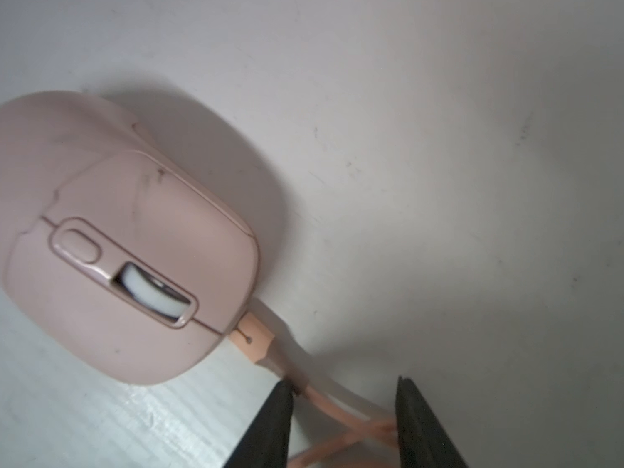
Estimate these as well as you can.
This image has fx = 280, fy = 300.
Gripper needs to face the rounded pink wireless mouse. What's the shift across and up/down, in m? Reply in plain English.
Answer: Needs 0.061 m left and 0.051 m up to point at the rounded pink wireless mouse.
